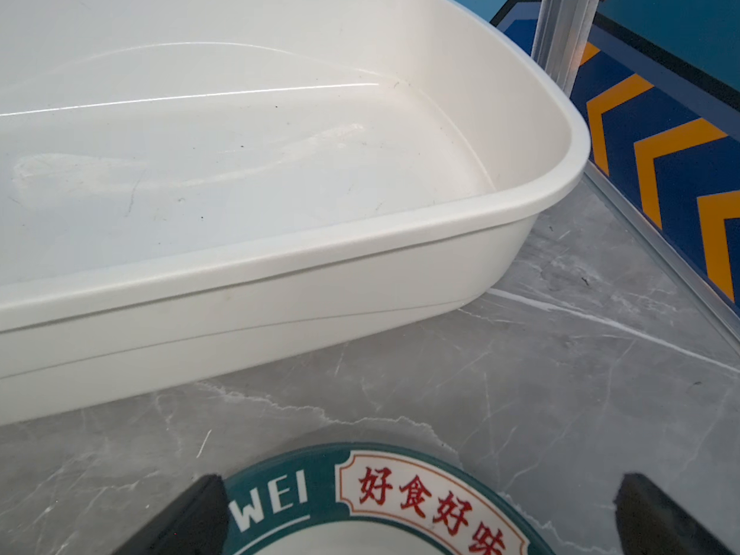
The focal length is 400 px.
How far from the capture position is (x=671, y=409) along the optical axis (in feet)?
0.59

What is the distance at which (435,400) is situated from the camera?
0.639ft

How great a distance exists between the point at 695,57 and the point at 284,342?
35.5 centimetres

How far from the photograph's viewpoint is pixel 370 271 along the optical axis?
0.16 m

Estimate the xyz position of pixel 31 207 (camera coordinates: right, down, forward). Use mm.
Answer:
(-219, -44, 292)

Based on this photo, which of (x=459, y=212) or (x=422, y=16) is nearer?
(x=459, y=212)

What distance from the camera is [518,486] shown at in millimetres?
169

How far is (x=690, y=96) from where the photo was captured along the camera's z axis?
283mm

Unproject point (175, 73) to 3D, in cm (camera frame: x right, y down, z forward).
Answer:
(-16.8, -17.0, 37.4)

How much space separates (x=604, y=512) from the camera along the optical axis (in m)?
0.16

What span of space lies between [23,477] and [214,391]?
0.07 meters

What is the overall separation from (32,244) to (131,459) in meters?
0.16

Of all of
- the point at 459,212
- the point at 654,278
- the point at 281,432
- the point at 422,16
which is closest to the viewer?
the point at 459,212

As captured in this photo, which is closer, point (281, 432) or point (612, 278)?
point (281, 432)

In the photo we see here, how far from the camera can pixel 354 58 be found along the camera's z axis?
0.38 meters

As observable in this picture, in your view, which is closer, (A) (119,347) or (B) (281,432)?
(A) (119,347)

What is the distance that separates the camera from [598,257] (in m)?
0.25

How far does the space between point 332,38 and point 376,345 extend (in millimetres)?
287

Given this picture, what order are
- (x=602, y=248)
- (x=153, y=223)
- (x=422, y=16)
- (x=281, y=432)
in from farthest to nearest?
1. (x=422, y=16)
2. (x=153, y=223)
3. (x=602, y=248)
4. (x=281, y=432)

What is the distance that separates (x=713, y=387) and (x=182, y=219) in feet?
1.07

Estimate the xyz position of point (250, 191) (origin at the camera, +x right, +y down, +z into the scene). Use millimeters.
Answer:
(-83, -58, 298)

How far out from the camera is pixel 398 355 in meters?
0.21

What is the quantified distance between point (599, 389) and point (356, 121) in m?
0.28
